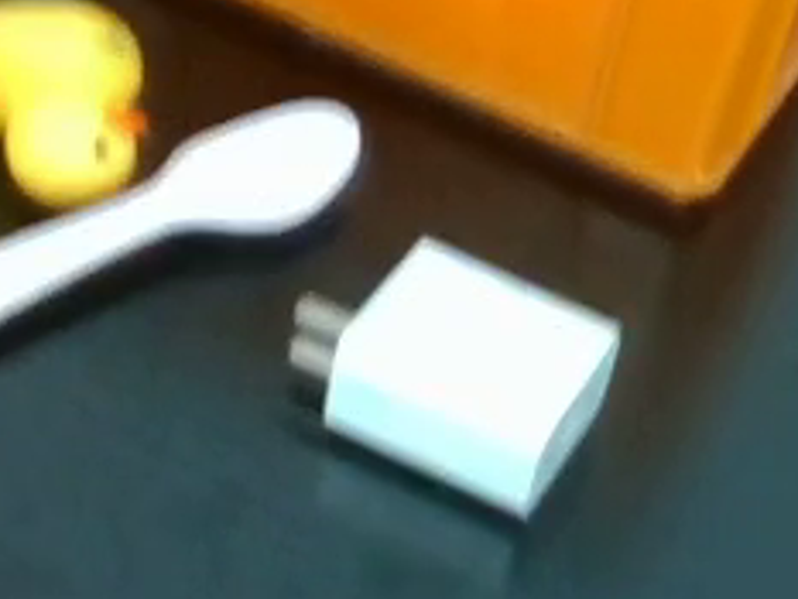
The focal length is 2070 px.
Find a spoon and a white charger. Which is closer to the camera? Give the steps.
Spoon: pixel (258, 176), depth ≈ 53.2 cm
White charger: pixel (464, 374), depth ≈ 47.4 cm
Depths: 47.4 < 53.2
Closer: white charger
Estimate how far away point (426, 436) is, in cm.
47.7
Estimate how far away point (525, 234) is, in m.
0.561
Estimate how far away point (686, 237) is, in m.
0.578
